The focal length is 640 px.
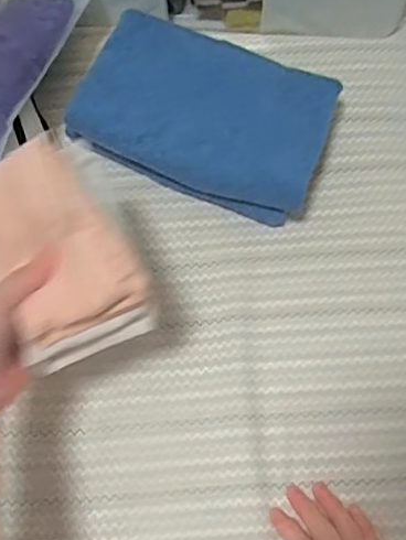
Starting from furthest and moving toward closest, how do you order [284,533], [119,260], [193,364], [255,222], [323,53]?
[323,53] → [255,222] → [193,364] → [284,533] → [119,260]

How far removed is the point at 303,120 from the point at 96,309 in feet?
0.889

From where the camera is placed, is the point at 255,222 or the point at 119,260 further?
the point at 255,222

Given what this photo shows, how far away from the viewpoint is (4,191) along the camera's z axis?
1.403 ft

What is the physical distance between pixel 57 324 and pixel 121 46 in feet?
1.014

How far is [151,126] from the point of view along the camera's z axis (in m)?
0.581

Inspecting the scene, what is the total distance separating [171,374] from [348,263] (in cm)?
18.9

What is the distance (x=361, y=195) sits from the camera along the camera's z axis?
2.002 ft

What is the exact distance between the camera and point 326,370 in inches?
21.56

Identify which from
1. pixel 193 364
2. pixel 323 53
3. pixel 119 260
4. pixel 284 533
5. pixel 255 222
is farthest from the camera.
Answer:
pixel 323 53

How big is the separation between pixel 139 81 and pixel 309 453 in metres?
0.365

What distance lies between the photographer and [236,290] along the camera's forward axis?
577mm

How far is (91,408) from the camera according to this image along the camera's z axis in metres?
0.536

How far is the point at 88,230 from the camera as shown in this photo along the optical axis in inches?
16.52

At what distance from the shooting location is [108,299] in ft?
1.360

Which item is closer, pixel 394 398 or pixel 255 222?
pixel 394 398

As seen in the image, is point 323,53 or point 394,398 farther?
point 323,53

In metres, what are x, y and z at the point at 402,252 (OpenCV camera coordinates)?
(0.182, -0.015, 0.589)

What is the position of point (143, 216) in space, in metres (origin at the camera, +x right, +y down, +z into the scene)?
(-0.056, -0.051, 0.608)

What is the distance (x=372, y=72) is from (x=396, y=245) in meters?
0.199

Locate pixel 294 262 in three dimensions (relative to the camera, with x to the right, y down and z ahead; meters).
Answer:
(0.083, -0.006, 0.587)

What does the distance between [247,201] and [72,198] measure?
0.205m

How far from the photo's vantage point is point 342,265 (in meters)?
0.583
